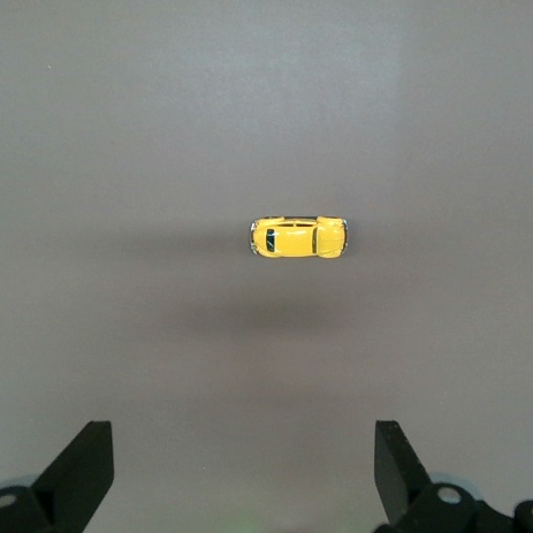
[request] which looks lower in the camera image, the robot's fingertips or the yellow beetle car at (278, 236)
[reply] In the camera image, the robot's fingertips appear lower than the yellow beetle car at (278, 236).
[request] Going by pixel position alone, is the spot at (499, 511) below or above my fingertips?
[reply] In the picture, the spot at (499, 511) is below the fingertips.
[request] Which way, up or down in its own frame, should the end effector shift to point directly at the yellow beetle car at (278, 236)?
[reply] Go up.
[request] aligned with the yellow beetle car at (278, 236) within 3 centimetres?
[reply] no
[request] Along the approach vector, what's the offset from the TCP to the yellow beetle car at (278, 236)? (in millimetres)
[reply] Estimated 339 millimetres.
